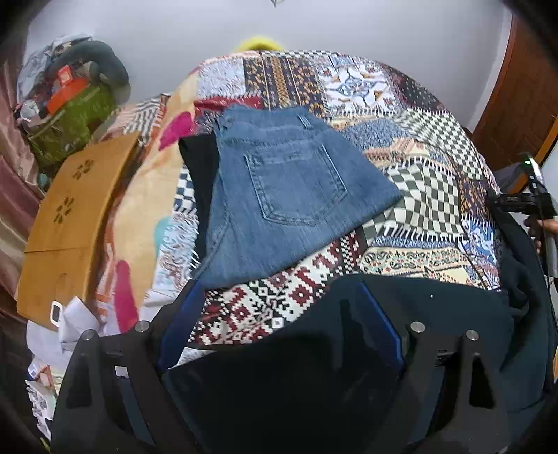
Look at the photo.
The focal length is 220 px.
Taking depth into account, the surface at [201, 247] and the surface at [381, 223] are 8.4 inches apart.
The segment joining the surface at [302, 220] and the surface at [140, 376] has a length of 8.7 inches.
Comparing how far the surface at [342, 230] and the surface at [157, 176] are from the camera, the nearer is the surface at [342, 230].
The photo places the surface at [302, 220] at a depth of 9.7 inches.
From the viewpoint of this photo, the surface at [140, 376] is 1.7 inches away.
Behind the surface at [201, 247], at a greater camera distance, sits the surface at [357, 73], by 7.8 inches.
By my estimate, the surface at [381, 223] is 7.9 inches from the camera.
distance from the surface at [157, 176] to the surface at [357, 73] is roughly 22.1 inches
